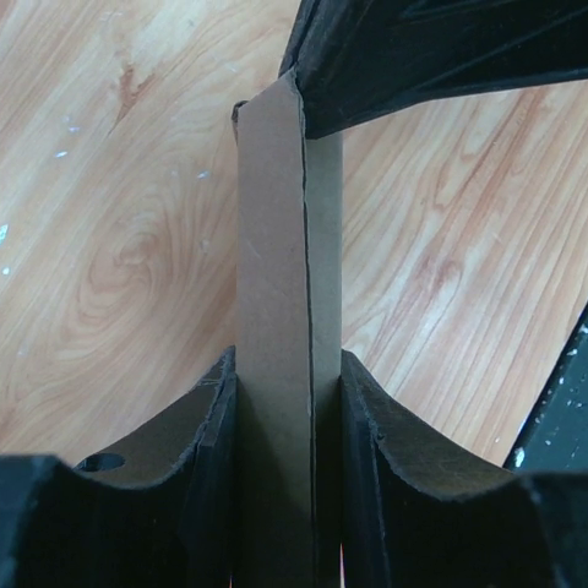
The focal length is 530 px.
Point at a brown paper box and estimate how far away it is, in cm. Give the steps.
Position in the image: (290, 165)
Endpoints: (239, 329), (341, 330)
Size in the image = sqrt((341 - 239)^2 + (330 - 329)^2) = 102 px
Real size ≈ 2.2 cm
Depth = focal length * real size / size in the image = 530 * 2.2 / 102 = 11.4 cm
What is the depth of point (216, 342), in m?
0.201
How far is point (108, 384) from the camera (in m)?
0.195
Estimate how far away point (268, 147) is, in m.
0.117
